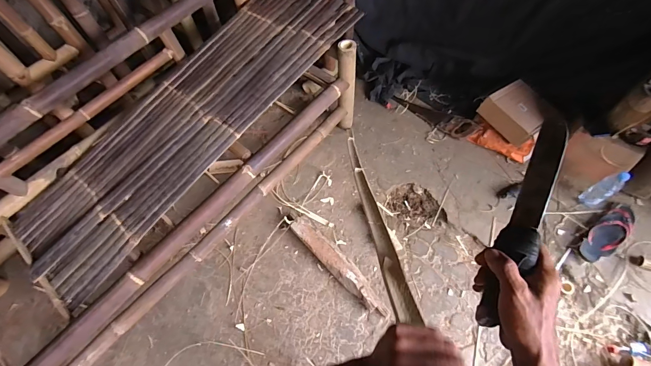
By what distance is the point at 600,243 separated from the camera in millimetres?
1327

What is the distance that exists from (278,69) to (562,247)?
1.369m

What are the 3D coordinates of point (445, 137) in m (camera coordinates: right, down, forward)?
(0.596, -0.225, 1.646)

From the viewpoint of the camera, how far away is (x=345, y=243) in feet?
4.763

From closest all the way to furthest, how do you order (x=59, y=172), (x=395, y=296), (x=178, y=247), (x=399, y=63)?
1. (x=395, y=296)
2. (x=178, y=247)
3. (x=59, y=172)
4. (x=399, y=63)

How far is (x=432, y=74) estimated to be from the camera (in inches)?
72.11

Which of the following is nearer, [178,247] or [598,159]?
[178,247]

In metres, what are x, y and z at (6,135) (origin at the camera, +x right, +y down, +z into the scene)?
(-1.058, -0.158, 1.104)

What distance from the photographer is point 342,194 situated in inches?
62.13

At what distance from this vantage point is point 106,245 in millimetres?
1169

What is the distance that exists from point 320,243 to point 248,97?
0.669 metres

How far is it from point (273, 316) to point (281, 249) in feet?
0.900

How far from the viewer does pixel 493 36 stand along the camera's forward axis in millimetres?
1578

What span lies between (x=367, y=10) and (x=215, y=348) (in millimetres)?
1739

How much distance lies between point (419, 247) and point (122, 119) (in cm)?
135.6

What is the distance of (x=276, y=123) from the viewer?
5.844ft

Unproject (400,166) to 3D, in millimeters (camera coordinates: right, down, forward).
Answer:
(368, -82, 1626)

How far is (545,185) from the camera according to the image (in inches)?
15.98

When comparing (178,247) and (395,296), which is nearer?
(395,296)

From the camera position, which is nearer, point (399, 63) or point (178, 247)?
point (178, 247)

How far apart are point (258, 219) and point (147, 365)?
0.689m

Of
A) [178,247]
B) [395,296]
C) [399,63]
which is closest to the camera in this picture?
[395,296]

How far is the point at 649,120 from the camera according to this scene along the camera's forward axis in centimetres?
119.7
